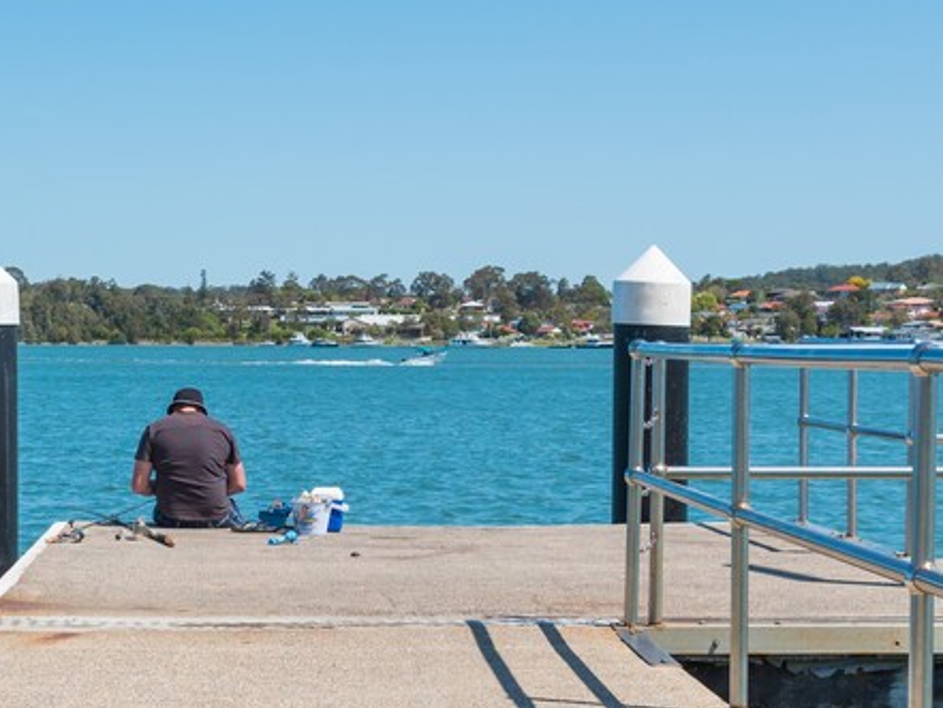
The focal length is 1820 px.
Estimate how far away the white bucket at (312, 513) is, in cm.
1049.2
